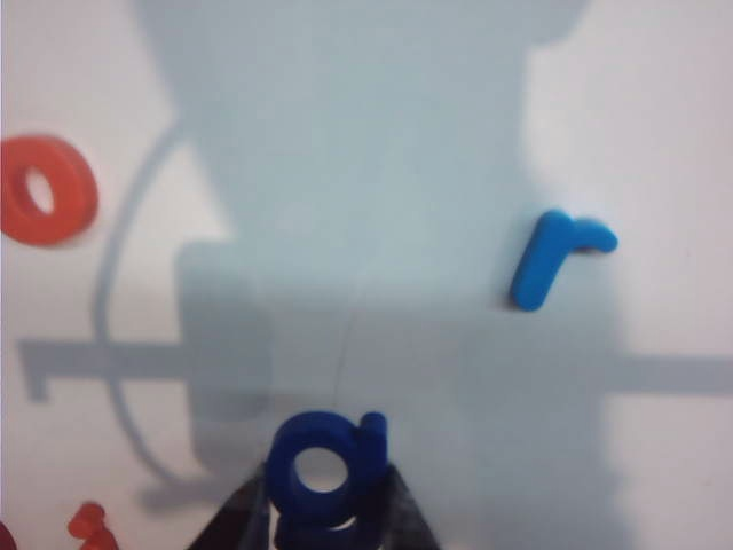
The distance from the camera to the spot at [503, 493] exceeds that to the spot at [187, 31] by 1.3 inches.
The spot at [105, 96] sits 4.4 inches from the camera.
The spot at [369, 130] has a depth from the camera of 4.4 inches.
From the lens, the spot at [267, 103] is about 4.4 inches away.
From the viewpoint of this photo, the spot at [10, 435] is 5.5 inches away.
